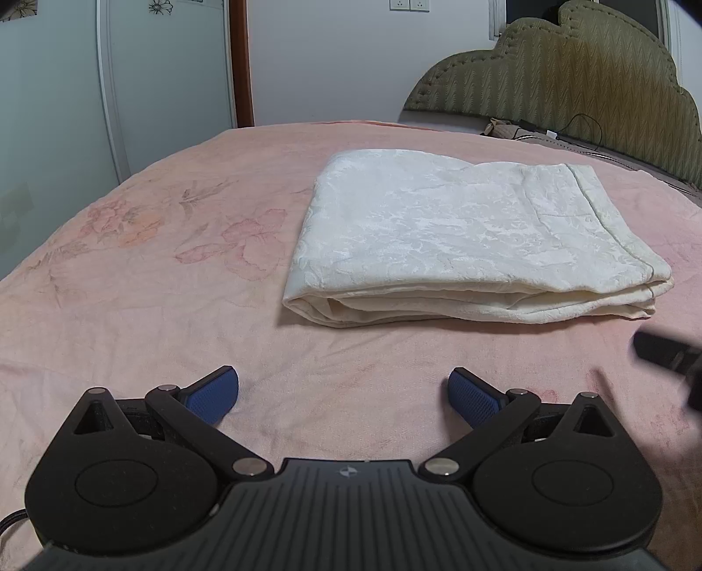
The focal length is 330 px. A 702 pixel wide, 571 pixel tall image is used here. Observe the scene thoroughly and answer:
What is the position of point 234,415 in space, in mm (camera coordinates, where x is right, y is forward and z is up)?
(-50, 133, -52)

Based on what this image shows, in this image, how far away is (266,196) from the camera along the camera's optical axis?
31.1cm

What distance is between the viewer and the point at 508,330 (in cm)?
16.9

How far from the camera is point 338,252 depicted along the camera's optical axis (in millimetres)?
171

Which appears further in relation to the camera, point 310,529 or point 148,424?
point 148,424

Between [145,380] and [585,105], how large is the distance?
186.0 centimetres

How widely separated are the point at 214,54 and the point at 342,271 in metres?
1.564

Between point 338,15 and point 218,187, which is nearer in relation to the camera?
point 218,187

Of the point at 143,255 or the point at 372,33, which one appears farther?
the point at 372,33

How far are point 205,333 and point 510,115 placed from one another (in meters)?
1.613

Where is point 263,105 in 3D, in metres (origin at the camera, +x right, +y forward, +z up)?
(-0.438, 1.458, 0.978)

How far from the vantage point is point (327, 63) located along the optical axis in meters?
1.299

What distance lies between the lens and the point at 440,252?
17.2cm

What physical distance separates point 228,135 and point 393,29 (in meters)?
1.146

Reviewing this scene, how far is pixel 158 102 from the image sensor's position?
873 millimetres

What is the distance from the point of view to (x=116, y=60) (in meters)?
0.603

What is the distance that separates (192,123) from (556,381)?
142.0 centimetres

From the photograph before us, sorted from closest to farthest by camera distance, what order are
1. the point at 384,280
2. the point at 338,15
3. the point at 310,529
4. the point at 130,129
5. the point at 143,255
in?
the point at 310,529
the point at 384,280
the point at 143,255
the point at 130,129
the point at 338,15

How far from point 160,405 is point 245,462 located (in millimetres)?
37

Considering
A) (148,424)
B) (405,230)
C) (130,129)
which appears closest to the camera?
(148,424)

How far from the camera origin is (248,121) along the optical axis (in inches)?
57.91

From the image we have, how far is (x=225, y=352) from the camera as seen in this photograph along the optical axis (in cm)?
16.0

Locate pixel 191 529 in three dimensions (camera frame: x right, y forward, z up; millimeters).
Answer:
(-27, 42, -41)
